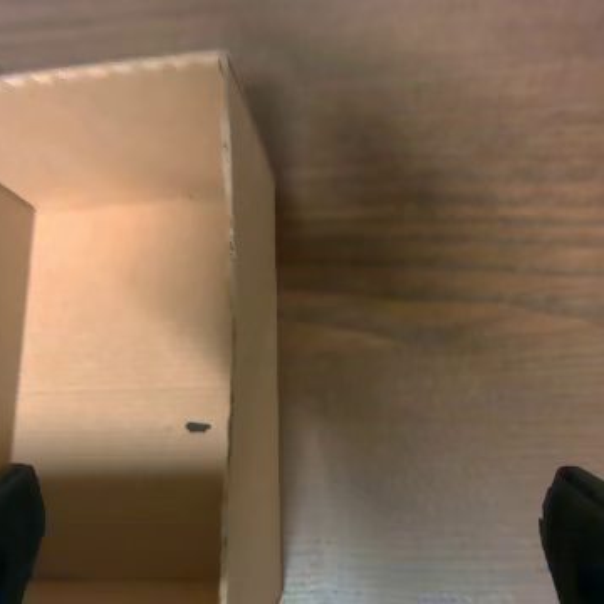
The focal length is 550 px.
How far is the box @ x=12, y=269 from where the fingertips are (mm)? Roughly is fine.

227 millimeters.

